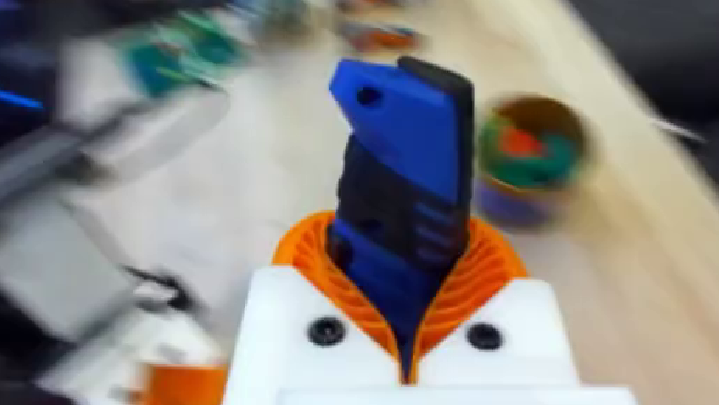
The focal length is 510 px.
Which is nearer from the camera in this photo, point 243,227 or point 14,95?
point 243,227

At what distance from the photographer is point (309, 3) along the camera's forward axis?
0.846 meters

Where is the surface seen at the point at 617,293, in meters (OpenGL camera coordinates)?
(0.279, -0.099, -0.537)

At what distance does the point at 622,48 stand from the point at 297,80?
0.831 metres

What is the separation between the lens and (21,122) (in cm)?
77.1

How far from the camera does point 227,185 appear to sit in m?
0.666

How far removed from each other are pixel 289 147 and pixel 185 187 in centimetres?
14.0

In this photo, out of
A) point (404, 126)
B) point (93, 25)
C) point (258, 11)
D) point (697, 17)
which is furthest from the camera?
point (697, 17)

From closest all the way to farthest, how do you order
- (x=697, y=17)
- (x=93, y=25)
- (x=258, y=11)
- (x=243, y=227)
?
(x=243, y=227)
(x=258, y=11)
(x=93, y=25)
(x=697, y=17)

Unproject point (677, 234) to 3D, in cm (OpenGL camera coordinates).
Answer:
(36.6, -3.7, -56.5)

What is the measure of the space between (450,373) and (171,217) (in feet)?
1.936

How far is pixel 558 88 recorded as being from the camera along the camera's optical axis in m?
0.702

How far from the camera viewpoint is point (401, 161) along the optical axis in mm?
153

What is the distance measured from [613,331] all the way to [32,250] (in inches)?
20.18

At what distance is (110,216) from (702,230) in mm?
709

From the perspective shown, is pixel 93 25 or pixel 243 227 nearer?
pixel 243 227

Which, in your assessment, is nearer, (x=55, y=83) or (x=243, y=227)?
(x=243, y=227)

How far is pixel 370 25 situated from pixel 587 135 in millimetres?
390

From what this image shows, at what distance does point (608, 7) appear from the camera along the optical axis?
1.399m

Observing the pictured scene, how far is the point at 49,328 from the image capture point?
363mm

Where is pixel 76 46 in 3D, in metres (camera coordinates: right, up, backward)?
(-0.448, 0.248, -0.846)

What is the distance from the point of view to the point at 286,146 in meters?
0.693

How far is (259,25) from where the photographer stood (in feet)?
2.647
